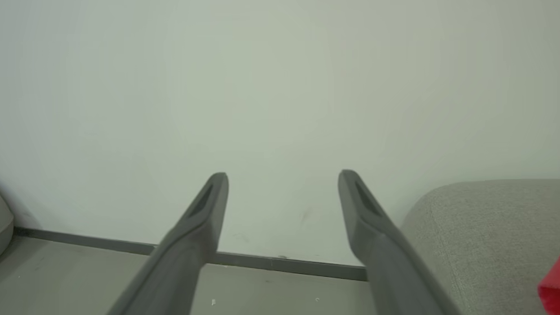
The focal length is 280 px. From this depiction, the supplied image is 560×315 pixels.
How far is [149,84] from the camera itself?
56.4cm

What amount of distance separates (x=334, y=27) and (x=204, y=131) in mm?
316

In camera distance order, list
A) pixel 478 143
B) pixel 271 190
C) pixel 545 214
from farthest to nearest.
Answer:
pixel 271 190, pixel 478 143, pixel 545 214

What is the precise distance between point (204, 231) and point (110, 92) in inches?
25.24

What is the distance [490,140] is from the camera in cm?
45.0

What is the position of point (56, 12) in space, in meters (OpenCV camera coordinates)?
(-0.441, -0.288, 0.534)

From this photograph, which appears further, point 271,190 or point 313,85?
point 271,190

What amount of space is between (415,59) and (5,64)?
0.888 meters

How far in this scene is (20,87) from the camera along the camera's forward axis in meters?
0.661

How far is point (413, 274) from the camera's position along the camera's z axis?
0.067 m

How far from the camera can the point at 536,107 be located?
0.410 m

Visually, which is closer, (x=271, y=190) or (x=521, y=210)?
(x=521, y=210)

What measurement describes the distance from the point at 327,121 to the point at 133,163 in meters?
0.491

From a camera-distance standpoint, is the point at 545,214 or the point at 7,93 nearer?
the point at 545,214

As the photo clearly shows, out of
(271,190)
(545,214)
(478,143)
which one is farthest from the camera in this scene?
(271,190)

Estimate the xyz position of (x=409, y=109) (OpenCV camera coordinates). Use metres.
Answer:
(0.207, -0.076, 0.459)

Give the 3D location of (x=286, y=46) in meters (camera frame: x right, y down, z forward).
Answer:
(0.010, -0.179, 0.461)

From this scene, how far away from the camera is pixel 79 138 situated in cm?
69.2

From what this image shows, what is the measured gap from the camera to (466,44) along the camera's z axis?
0.397 metres

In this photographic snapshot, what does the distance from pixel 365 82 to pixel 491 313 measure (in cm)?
33.6

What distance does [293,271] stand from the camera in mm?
722

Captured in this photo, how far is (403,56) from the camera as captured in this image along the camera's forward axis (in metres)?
0.425

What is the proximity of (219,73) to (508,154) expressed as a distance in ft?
1.637
